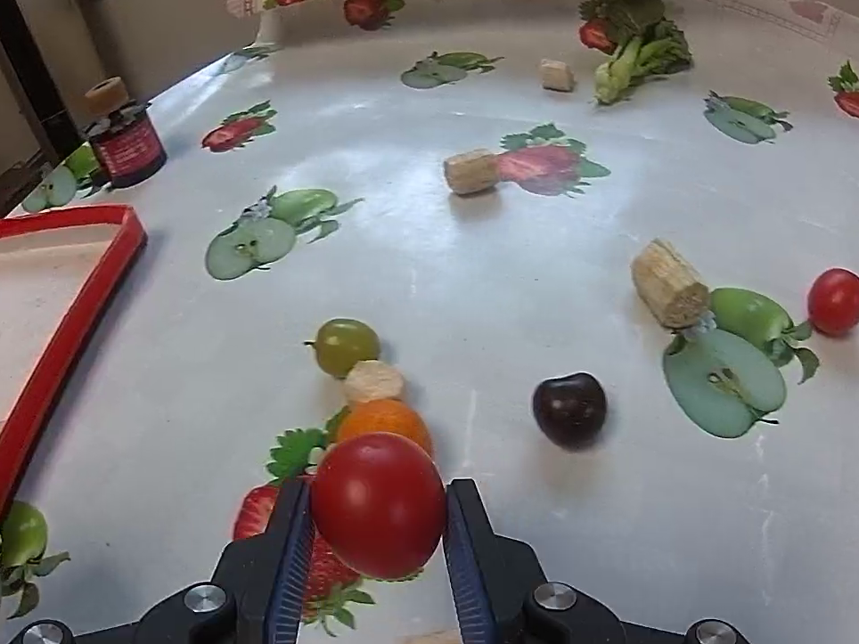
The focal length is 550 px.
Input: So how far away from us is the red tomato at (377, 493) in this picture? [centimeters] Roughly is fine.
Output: Roughly 11 centimeters from the viewpoint.
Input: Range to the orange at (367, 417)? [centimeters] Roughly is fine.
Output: That's 19 centimeters.
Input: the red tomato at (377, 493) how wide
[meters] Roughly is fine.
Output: Probably around 0.03 meters.
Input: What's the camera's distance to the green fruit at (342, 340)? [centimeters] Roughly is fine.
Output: Roughly 23 centimeters.
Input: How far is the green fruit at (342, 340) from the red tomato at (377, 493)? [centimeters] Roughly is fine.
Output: My estimate is 13 centimeters.
